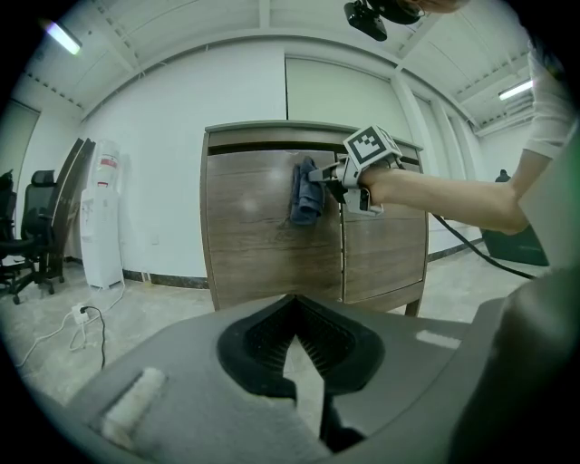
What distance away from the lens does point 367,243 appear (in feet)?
1.211

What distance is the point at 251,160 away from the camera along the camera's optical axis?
33.0 cm

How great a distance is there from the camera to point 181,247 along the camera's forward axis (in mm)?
831

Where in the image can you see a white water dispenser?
(101,217)

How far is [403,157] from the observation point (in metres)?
0.372

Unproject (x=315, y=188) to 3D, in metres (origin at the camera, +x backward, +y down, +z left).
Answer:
(-0.312, -0.098, -0.060)

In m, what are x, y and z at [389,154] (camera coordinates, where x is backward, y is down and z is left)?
(-0.170, -0.119, -0.155)

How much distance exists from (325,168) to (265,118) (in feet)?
3.007

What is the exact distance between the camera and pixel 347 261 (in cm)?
36.6

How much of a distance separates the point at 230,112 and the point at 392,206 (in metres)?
1.194

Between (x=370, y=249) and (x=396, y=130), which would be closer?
(x=370, y=249)

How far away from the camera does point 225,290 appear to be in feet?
1.103

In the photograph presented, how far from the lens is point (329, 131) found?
0.346 meters

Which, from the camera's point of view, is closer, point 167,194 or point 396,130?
point 167,194

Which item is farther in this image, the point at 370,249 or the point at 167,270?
the point at 167,270

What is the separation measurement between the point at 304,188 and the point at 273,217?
0.345 feet

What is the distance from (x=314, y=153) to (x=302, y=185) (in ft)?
0.386

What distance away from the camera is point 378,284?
37.7 cm
